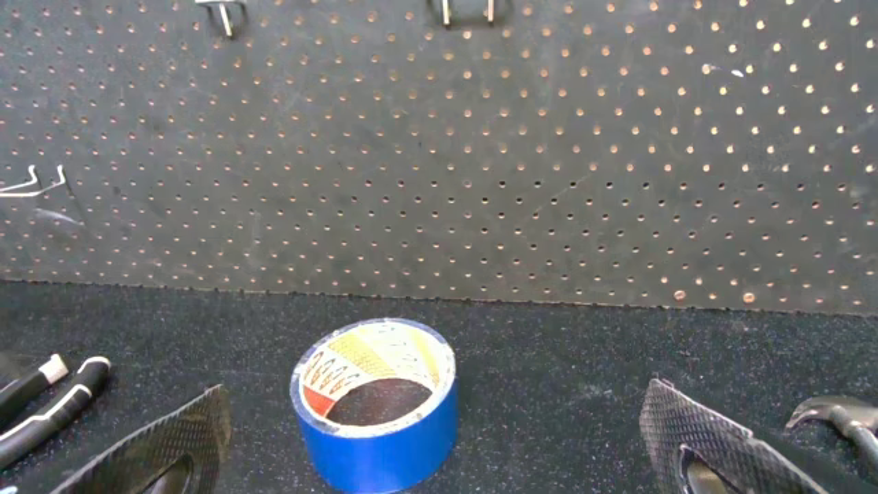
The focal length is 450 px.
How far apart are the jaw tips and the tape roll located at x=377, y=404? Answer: 0.208 m
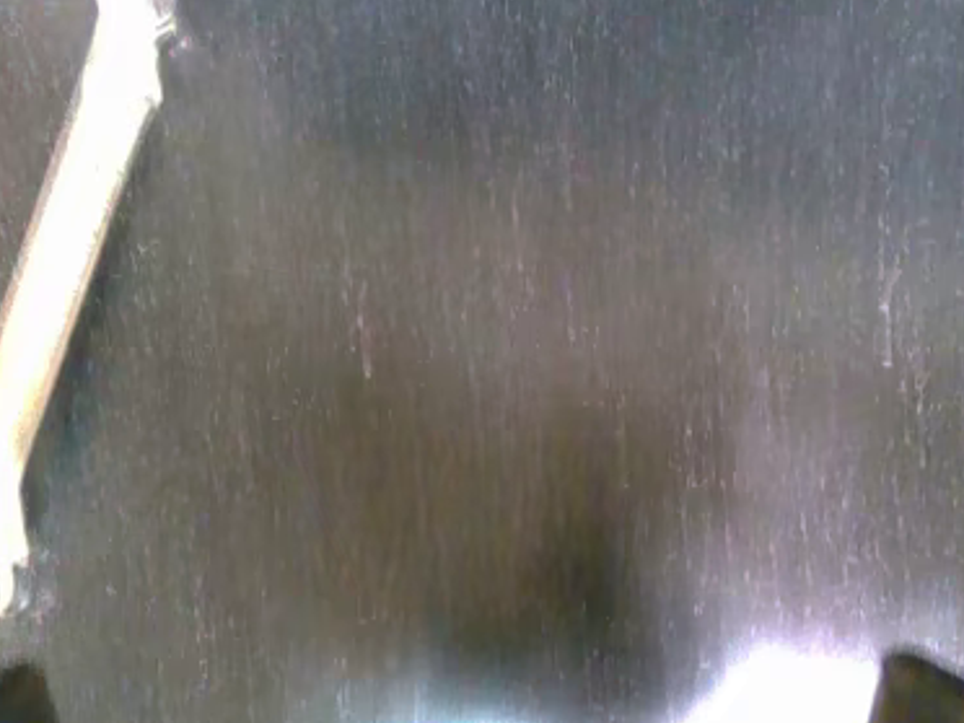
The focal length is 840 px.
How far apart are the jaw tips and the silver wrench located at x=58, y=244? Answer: 0.204 m
